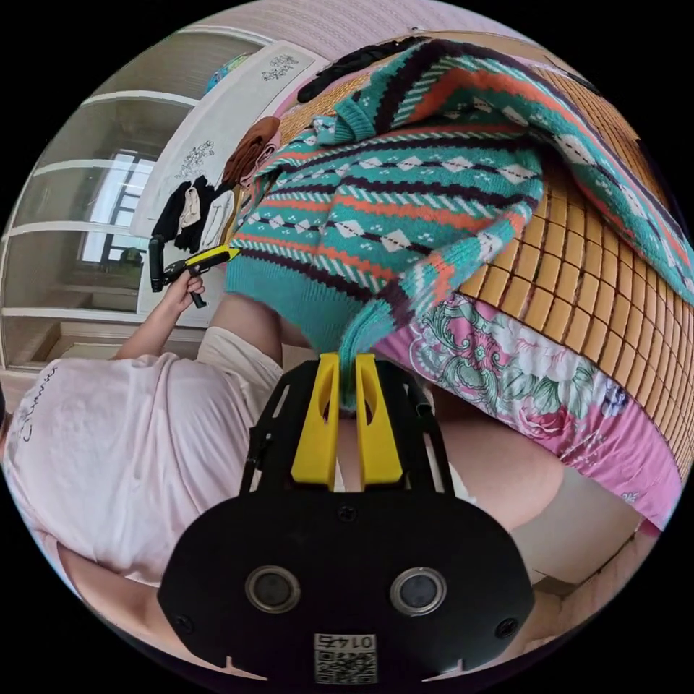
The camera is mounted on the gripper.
Comparing how far the spot at pixel (266, 479) and the spot at pixel (489, 442) are from the camera, the farther is the spot at pixel (489, 442).
The depth of the spot at pixel (290, 468) is 6.0 cm.
Out of the spot at pixel (333, 273) and the spot at pixel (494, 423), closest to the camera is the spot at pixel (494, 423).
